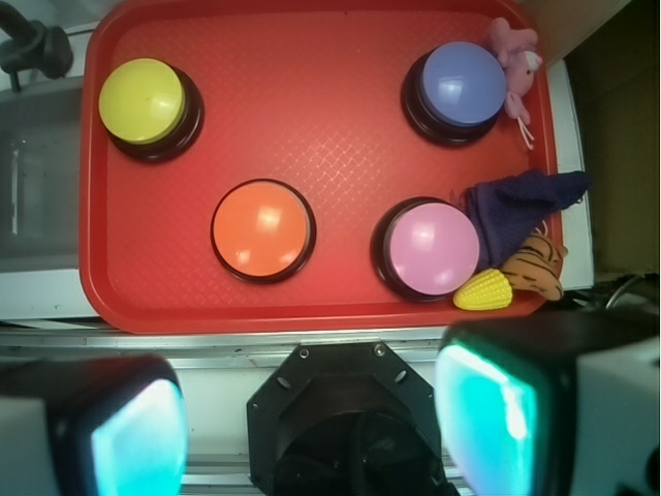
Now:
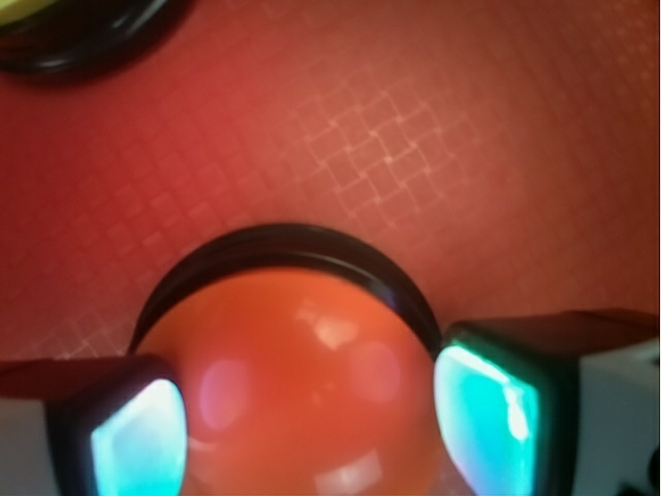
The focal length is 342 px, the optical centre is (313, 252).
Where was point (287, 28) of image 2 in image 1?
[234, 124]
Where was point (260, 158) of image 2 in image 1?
[237, 166]
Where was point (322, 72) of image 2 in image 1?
[249, 135]
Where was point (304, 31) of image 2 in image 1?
[239, 124]
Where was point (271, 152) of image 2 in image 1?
[239, 163]
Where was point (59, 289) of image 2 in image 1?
[179, 228]
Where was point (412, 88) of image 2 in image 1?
[278, 130]
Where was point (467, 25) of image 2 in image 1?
[290, 105]
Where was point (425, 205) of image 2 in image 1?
[293, 165]
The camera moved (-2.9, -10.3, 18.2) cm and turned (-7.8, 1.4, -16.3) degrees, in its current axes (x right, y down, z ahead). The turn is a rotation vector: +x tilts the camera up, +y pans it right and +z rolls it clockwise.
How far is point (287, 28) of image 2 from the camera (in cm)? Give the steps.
Match in image 1: (234, 124)
Lens distortion: too large to triangulate
Depth by eye ≈ 9.3 cm
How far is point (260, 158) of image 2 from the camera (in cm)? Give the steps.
Match in image 1: (237, 166)
Lens distortion: small
Corrected for the turn = (237, 166) rotated by (7.8, -1.4, 16.3) degrees = (260, 94)
Parallax in y = 94 - 158 = -64 px
Pixels from centre = 94 - 252 = -158 px
Depth = (focal length * move down - pixels from centre * move ahead) / parallax = (342 * (-10.3) - (-158) * 18.2) / (-64) = (-3522.6 - (-2875.6)) / (-64) = -647 / (-64) = 10.1 cm
